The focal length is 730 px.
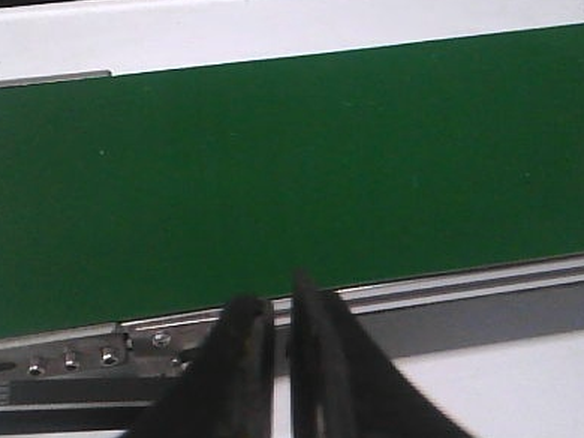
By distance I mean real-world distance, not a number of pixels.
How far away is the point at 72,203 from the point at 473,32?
323mm

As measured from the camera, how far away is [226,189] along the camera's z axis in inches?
13.54

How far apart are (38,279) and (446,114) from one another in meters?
0.212

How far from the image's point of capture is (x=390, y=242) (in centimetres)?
32.7

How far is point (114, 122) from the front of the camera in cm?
36.9

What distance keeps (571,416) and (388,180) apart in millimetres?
137

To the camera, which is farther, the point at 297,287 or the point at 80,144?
the point at 80,144

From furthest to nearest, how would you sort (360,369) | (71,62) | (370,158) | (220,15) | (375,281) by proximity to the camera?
(220,15), (71,62), (370,158), (375,281), (360,369)

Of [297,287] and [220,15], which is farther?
[220,15]

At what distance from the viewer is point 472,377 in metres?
0.364

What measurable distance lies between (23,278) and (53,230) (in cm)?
2.6

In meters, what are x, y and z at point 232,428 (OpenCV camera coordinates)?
(-0.006, 0.022, 0.078)

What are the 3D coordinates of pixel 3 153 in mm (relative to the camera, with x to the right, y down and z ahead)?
(-140, -32, 355)

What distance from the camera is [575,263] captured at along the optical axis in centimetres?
32.6

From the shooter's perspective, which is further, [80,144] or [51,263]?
[80,144]

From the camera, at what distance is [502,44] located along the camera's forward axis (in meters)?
0.408

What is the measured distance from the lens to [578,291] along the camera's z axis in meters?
0.345

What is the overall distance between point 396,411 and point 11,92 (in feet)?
1.145

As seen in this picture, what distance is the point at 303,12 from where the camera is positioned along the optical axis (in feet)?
1.751

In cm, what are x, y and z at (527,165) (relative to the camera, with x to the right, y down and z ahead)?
(11.3, -2.6, 35.5)

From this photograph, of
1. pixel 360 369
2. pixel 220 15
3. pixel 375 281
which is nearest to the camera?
pixel 360 369

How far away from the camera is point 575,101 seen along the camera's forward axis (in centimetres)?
38.2

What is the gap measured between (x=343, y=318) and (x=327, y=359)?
0.041ft
